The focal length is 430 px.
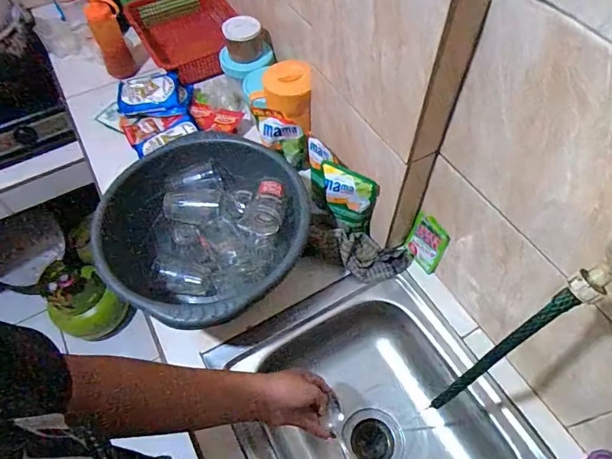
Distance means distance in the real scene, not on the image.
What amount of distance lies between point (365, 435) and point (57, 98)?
3.806 feet

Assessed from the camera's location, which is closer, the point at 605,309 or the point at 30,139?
the point at 605,309

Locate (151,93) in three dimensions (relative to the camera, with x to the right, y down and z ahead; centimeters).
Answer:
(-37.9, -33.3, 104.9)

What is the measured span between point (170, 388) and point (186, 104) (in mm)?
757

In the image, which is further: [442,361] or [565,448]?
[442,361]

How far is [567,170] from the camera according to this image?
466 mm

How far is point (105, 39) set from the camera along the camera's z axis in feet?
3.816

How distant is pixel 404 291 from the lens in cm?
81.4

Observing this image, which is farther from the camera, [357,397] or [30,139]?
[30,139]

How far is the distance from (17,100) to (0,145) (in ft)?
0.474

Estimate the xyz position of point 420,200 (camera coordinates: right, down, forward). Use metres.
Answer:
(0.201, -0.051, 0.751)

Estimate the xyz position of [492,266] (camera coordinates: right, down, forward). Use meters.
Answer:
(0.293, 0.058, 0.672)

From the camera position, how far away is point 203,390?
0.548 m

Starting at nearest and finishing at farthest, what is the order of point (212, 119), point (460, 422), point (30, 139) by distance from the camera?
point (460, 422) < point (212, 119) < point (30, 139)

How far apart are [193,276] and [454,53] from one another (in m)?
0.557

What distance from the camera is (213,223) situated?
0.750 m

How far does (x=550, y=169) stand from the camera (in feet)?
1.601

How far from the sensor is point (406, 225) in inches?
30.51

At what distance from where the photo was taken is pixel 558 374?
628 mm

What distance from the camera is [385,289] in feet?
2.672

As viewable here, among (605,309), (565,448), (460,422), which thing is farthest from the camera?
(460,422)

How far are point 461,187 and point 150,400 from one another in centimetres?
51.7

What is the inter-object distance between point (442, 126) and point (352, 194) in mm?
218
